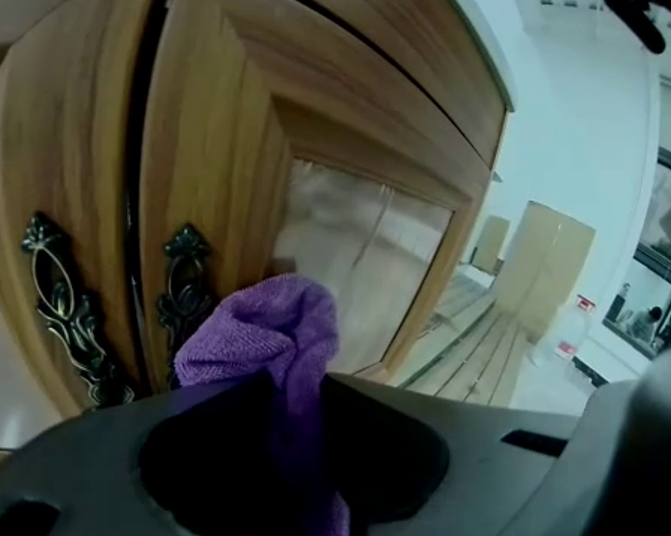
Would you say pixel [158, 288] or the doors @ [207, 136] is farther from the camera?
Pixel [158, 288] is deeper.
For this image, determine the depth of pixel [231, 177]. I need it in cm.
The depth is 6.0 cm.
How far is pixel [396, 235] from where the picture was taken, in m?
It's 0.148 m away.
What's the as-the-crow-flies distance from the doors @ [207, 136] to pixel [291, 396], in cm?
Roughly 9.9 cm in a straight line.
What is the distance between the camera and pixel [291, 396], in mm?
Estimated at 86 mm.
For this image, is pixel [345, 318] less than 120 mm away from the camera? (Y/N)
N
